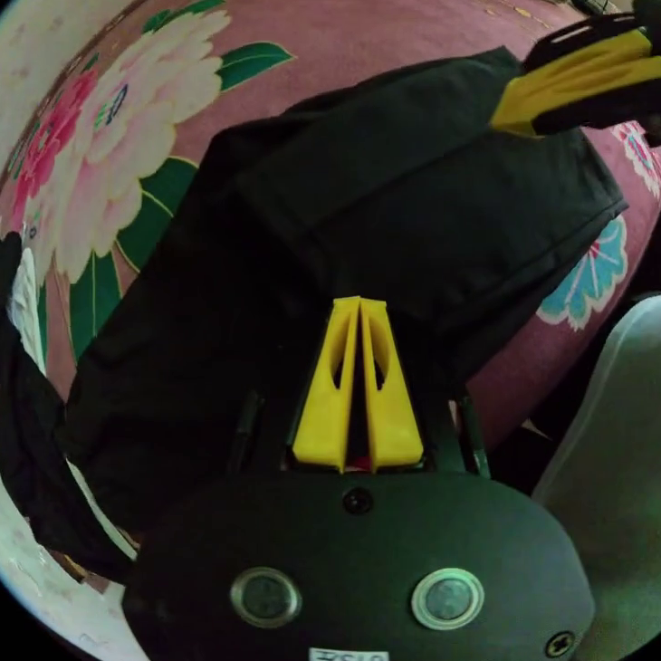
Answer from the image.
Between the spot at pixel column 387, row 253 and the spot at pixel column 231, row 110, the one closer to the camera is the spot at pixel column 387, row 253.
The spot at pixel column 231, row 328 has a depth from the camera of 7.9 inches.
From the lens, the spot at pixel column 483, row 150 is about 5.8 inches away.
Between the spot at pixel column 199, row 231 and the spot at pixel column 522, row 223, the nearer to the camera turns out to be the spot at pixel column 522, row 223.
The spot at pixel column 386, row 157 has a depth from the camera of 6.0 inches.
